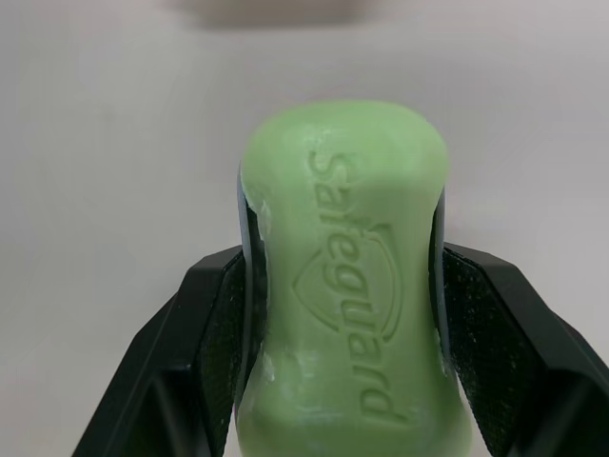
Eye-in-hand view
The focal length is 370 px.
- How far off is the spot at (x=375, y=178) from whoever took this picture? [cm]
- 7.5 centimeters.
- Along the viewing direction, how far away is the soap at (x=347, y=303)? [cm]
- 7.3 centimeters.
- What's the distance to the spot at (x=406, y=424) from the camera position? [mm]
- 71 millimeters.
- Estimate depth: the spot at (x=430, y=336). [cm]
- 7.8 centimeters.
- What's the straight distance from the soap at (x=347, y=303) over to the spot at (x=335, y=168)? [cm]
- 2.7 centimeters.
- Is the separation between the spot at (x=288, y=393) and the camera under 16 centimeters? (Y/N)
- Y.
